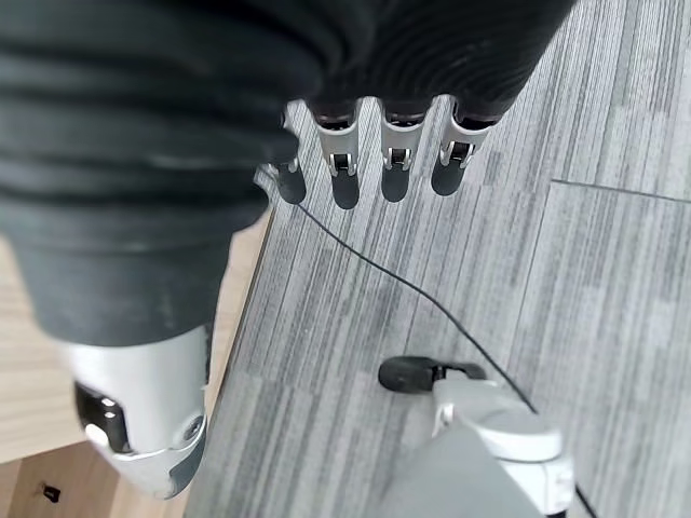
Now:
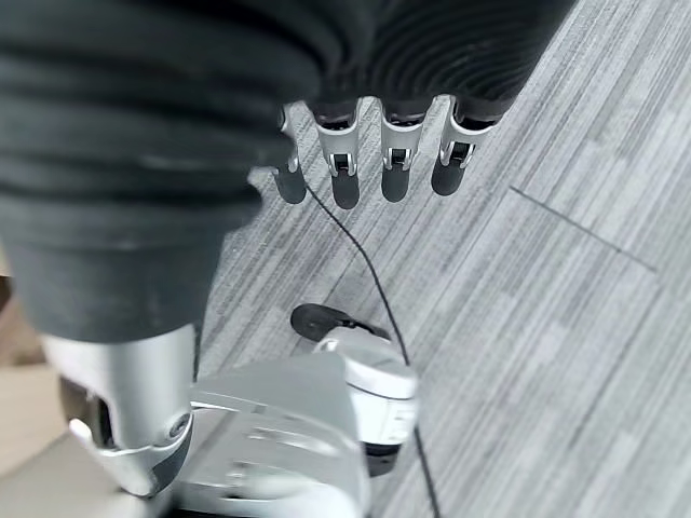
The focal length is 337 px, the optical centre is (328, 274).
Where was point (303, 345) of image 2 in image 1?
[399, 401]
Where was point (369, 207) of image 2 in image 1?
[416, 249]
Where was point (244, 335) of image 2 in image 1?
[340, 406]
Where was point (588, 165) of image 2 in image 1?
[625, 130]
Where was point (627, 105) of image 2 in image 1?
[642, 58]
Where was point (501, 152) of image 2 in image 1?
[528, 151]
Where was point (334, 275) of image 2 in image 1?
[404, 324]
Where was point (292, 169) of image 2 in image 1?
on the gripper
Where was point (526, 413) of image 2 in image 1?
[661, 407]
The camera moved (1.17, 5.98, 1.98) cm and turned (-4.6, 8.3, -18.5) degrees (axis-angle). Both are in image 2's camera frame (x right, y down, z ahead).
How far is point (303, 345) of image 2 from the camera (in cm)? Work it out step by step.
Match in image 1: (399, 401)
Lens distortion: small
With the camera's turn undone = (399, 401) rotated by (4.6, -8.3, 18.5) degrees = (311, 378)
Disparity in y = 378 - 345 = 33 px
Pixels from centre = 378 - 274 = 104 px
Depth = (focal length × move down - pixels from centre × move ahead) / disparity = (337 × 5.98 - 104 × 1.98) / 33 = (2015.26 - 205.92) / 33 = 1809.34 / 33 = 54.8 cm
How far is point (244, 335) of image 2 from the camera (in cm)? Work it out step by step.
Match in image 1: (340, 406)
Lens distortion: small
With the camera's turn undone = (340, 406) rotated by (4.6, -8.3, 18.5) degrees = (254, 367)
Disparity in y = 367 - 335 = 32 px
Pixels from centre = 367 - 274 = 93 px
Depth = (focal length × move down - pixels from centre × move ahead) / disparity = (337 × 5.98 - 93 × 1.98) / 32 = (2015.26 - 184.14) / 32 = 1831.12 / 32 = 57.2 cm
